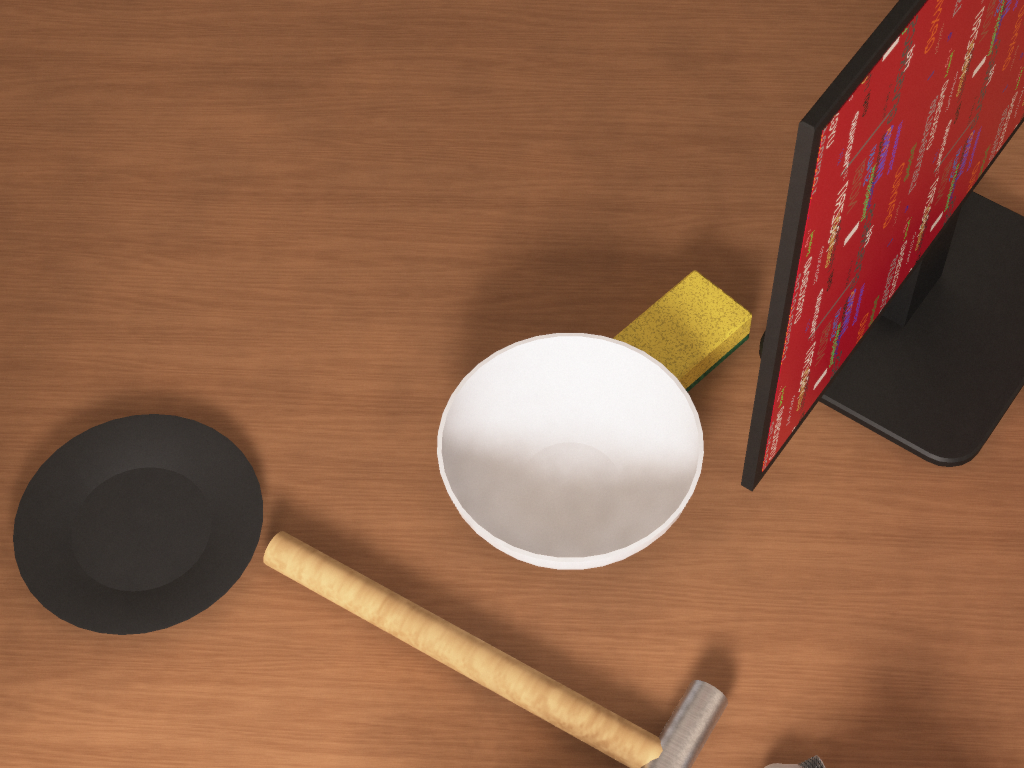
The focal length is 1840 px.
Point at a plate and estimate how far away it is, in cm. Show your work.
Position in the image: (138, 524)
Edge pixels: (20, 571), (256, 477)
Apparent span = √((256 − 20)² + (571 − 477)²) = 254 px
Physical span ≈ 16.5 cm
Distance from the camera = focal length × physical span ÷ apparent span = 1840 × 16.5 ÷ 254 = 119.5 cm
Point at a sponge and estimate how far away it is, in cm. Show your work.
Position in the image: (690, 329)
Edge pixels: (659, 299), (717, 365)
Apparent span = √((717 − 659)² + (365 − 299)²) = 88 px
Physical span ≈ 6.2 cm
Distance from the camera = focal length × physical span ÷ apparent span = 1840 × 6.2 ÷ 88 = 129.6 cm
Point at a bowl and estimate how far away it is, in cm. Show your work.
Position in the image: (570, 450)
Edge pixels: (456, 507), (686, 392)
Apparent span = √((686 − 456)² + (507 − 392)²) = 257 px
Physical span ≈ 17.0 cm
Distance from the camera = focal length × physical span ÷ apparent span = 1840 × 17.0 ÷ 257 = 121.7 cm
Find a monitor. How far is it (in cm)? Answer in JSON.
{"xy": [880, 225], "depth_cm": 102.5}
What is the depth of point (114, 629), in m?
1.186
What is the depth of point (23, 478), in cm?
126.5
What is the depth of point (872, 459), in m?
1.256
